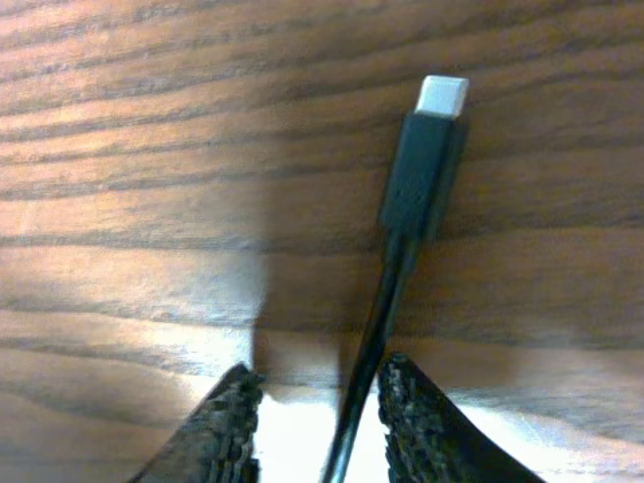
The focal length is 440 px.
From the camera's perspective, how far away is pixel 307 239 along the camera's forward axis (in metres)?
0.09

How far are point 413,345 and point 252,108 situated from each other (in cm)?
6.0

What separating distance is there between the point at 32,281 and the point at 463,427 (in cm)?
10.4

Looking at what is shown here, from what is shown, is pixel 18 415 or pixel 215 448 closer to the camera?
pixel 215 448

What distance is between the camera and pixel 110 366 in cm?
10.8

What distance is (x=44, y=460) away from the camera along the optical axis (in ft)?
0.39

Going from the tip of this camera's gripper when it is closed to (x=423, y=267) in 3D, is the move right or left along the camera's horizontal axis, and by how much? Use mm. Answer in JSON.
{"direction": "right", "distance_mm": 24}

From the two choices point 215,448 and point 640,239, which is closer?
point 215,448

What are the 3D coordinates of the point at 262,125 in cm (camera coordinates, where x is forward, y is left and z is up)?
(8.9, 1.2, 2.4)

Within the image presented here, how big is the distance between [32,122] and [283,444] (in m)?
0.10

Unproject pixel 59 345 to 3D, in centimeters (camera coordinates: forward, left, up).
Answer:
(10.9, 6.8, -2.7)

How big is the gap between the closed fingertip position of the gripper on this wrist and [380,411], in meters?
0.02

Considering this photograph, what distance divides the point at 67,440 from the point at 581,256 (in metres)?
0.13

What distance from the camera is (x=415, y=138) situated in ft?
0.27

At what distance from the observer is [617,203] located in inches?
3.19

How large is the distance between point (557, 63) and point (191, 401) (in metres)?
0.11

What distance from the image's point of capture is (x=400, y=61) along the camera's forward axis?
0.269 ft

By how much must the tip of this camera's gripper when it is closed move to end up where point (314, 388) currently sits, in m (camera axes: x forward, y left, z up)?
(0.005, -0.002, 0.001)

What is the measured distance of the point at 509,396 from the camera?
0.303 feet

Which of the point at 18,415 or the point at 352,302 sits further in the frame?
the point at 18,415

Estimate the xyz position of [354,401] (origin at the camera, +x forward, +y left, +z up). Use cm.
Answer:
(9.7, -0.7, -3.6)

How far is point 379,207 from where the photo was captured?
88 millimetres

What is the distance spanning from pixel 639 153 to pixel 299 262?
66 millimetres

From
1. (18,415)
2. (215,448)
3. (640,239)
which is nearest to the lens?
(215,448)

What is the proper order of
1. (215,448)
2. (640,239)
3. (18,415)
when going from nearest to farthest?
(215,448) < (640,239) < (18,415)

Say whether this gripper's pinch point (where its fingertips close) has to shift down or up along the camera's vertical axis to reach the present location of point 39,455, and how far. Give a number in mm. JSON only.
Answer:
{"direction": "down", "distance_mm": 26}

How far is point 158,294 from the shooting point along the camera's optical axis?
101mm
